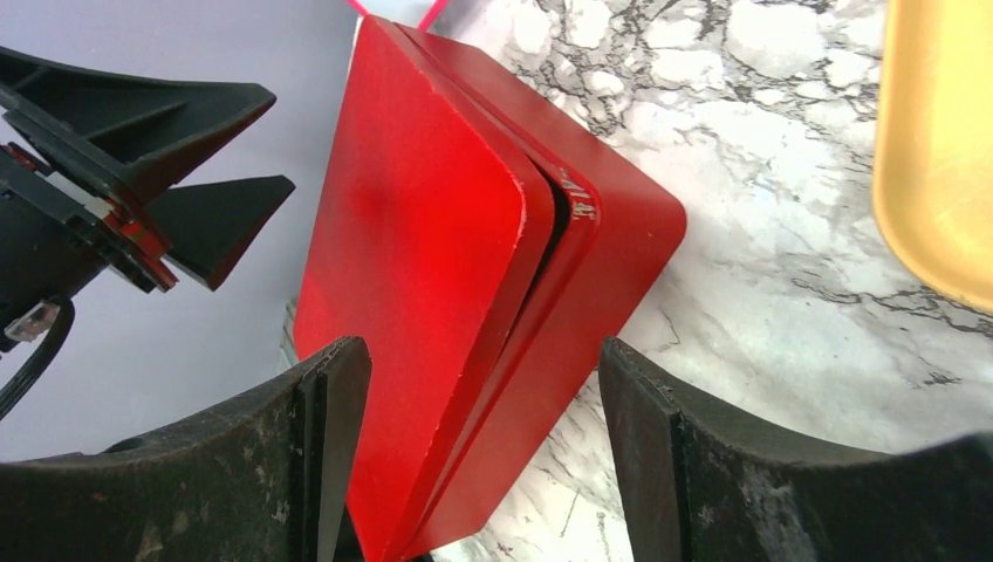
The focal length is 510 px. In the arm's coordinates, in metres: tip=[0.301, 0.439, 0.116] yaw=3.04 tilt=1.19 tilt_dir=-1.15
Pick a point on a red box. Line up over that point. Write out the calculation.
Red box: at (498, 234)
Spot straight below the gripper: (674, 336)
Error right in the picture ≈ -0.005 m
Error up in the picture ≈ 0.035 m
Picture right, in the arm's axes = (cos(yaw), sin(yaw)) = (cos(3.04), sin(3.04)) = (-0.995, 0.101)
Picture up, in the arm's axes = (-sin(yaw), cos(yaw)) = (-0.101, -0.995)
Move = error right × picture right + error up × picture up = -0.005 × (-0.995, 0.101) + 0.035 × (-0.101, -0.995) = (0.001, -0.035) m
New position = tip + move = (0.301, 0.439) + (0.001, -0.035) = (0.302, 0.404) m
Length of the move = √(0.001² + (-0.035)²) = 0.035 m
Lined up before moving (within 0.02 m)? 0.035 ≥ 0.02, so no
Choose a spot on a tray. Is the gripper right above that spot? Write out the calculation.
Tray: at (932, 193)
Spot straight below the gripper: (674, 336)
Error right in the picture ≈ 0.087 m
Error up in the picture ≈ 0.043 m
Picture right, in the arm's axes = (cos(yaw), sin(yaw)) = (cos(3.04), sin(3.04)) = (-0.995, 0.101)
Picture up, in the arm's axes = (-sin(yaw), cos(yaw)) = (-0.101, -0.995)
Move = error right × picture right + error up × picture up = 0.087 × (-0.995, 0.101) + 0.043 × (-0.101, -0.995) = (-0.091, -0.034) m
New position = tip + move = (0.301, 0.439) + (-0.091, -0.034) = (0.210, 0.405) m
Length of the move = √((-0.091)² + (-0.034)²) = 0.097 m
Lined up (within 0.02 m)? 0.097 ≥ 0.02, so no
